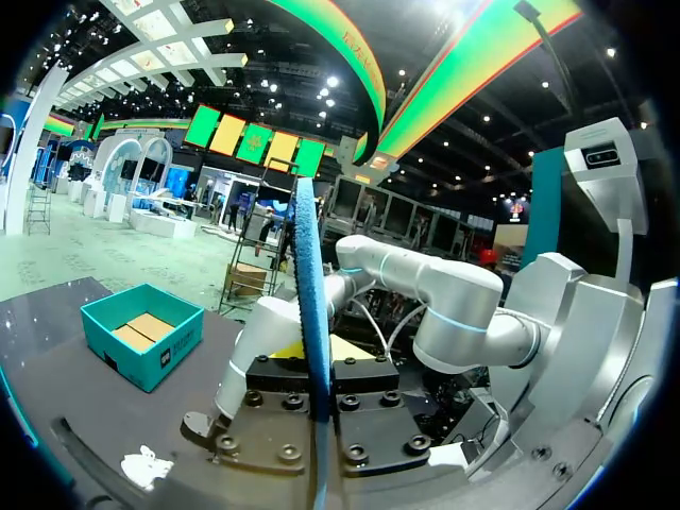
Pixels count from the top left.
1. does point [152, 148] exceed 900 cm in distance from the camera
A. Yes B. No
B. No
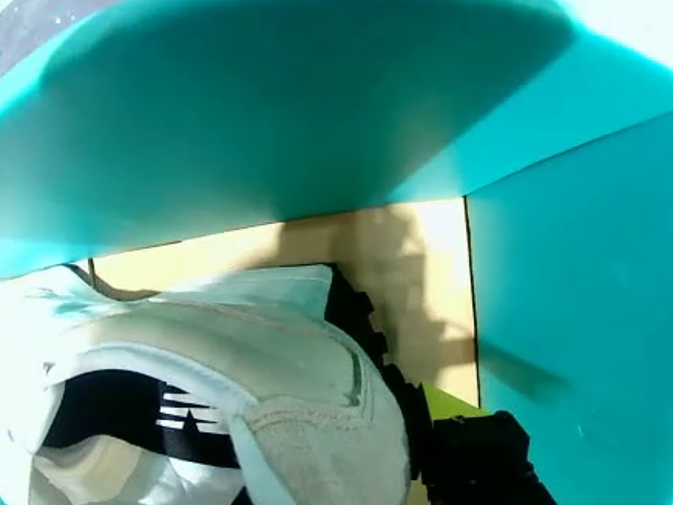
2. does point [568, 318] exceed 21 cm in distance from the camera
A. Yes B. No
B. No
